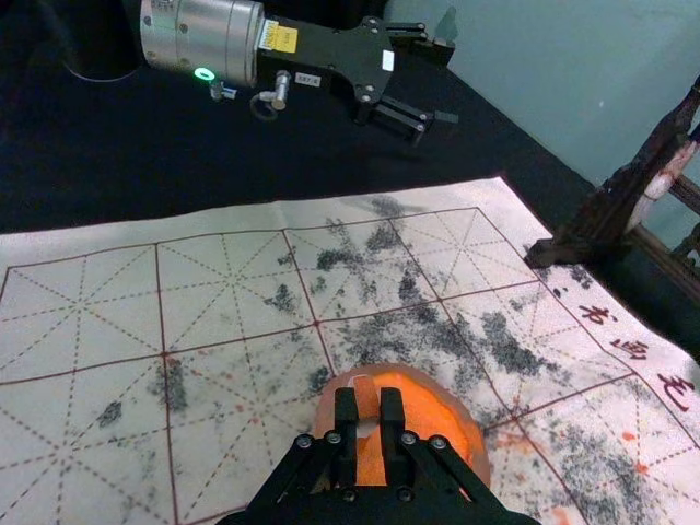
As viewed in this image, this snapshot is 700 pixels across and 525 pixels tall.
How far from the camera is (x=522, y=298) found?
13.40 inches

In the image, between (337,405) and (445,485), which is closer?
(445,485)

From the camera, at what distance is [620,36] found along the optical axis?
16.98 inches

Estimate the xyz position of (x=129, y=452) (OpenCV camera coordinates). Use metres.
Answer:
(-0.114, 0.099, 0.223)

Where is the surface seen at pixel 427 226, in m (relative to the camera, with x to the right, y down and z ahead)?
(0.072, -0.032, 0.392)

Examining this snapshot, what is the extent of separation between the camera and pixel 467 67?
2.149ft

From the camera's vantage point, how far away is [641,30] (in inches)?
16.21

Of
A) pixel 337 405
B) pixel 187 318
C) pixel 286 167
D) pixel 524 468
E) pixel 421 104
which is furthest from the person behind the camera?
pixel 421 104

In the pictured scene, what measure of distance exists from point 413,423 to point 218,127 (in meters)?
0.372

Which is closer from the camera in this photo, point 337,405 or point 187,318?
point 337,405

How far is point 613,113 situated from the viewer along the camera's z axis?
451 mm

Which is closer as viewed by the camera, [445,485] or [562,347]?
[445,485]

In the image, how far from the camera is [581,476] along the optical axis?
237 mm

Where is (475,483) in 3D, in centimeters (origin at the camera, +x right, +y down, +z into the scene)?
(3.5, 6.1, 11.8)

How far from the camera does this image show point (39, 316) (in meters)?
0.273

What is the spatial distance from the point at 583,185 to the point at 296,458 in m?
0.471

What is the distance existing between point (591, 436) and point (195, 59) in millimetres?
351

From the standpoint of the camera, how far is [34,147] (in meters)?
0.399

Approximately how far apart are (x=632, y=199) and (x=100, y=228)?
40.5 centimetres

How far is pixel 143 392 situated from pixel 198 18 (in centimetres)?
23.9

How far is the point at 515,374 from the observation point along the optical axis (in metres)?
0.288

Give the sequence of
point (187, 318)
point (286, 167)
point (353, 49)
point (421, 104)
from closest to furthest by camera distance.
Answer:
point (187, 318)
point (353, 49)
point (286, 167)
point (421, 104)

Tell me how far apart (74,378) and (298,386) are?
12.9 cm
